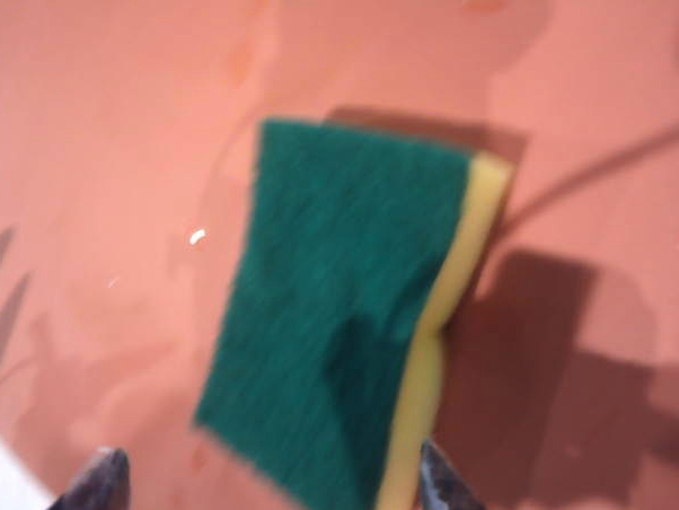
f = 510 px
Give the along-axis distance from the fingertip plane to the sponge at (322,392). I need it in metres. approx. 0.037 metres
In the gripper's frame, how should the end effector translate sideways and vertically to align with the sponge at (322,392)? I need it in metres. right 0.007 metres and down 0.024 metres
